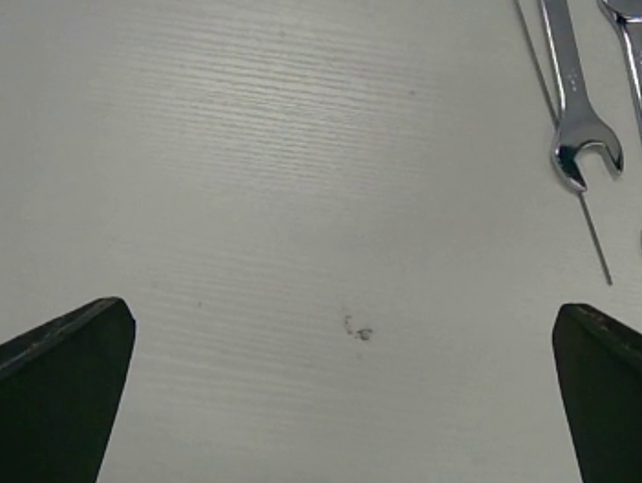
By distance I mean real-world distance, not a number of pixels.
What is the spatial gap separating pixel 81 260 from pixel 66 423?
258 mm

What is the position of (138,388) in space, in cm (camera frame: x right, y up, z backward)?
(-9.0, -7.3, -36.0)

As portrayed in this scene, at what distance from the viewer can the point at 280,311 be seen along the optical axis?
14.38 inches

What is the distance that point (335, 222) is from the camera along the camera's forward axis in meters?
0.371

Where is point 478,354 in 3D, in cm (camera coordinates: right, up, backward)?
(8.1, -5.8, -36.4)

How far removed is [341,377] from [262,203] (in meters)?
0.097

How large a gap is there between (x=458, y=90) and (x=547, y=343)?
14.2 cm

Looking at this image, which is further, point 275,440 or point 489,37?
point 489,37

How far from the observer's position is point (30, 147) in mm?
373

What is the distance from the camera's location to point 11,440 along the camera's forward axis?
4.09 inches

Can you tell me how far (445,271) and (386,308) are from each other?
3.6 centimetres

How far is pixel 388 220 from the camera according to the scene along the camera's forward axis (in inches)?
14.60

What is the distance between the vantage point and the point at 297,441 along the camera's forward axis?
359 mm

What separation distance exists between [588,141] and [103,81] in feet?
0.845

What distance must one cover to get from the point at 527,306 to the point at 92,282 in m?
0.222

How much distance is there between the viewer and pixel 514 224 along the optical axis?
37.2 cm

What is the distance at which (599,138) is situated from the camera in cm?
37.5

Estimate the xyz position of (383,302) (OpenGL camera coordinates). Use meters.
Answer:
(0.032, -0.031, -0.366)

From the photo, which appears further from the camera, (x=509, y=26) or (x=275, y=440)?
(x=509, y=26)

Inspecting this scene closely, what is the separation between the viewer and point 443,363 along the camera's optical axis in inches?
14.31
